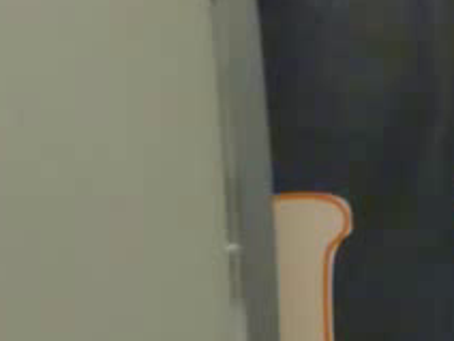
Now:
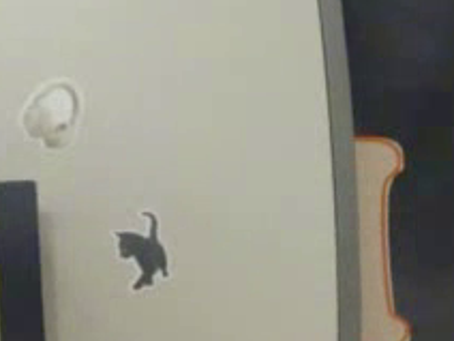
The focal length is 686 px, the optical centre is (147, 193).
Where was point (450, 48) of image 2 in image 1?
[410, 78]
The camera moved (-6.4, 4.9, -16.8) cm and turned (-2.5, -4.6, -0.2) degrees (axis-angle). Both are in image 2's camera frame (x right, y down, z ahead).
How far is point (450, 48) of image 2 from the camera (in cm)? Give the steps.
In image 1: (410, 78)
Lens distortion: too large to triangulate
Depth by eye ≈ 82.8 cm
